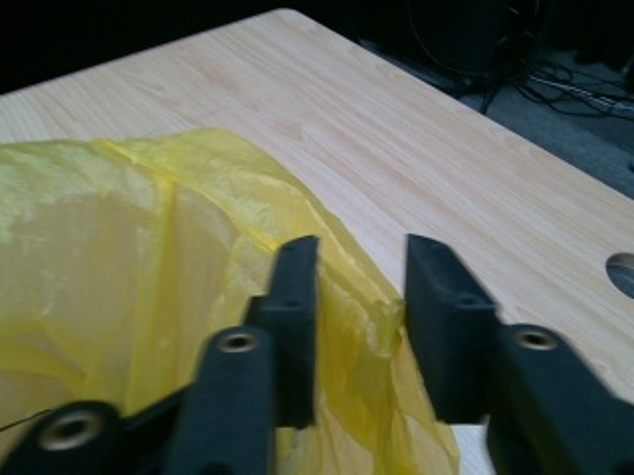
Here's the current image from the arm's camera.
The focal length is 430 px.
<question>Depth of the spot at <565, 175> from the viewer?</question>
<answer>Measured from the camera, the spot at <565, 175> is 0.407 metres away.</answer>
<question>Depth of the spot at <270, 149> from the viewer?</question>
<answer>Measured from the camera, the spot at <270, 149> is 0.417 metres away.</answer>
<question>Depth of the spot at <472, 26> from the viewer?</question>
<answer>Measured from the camera, the spot at <472, 26> is 1.422 metres away.</answer>
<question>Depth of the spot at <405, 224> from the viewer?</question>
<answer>Measured from the camera, the spot at <405, 224> is 0.360 metres away.</answer>
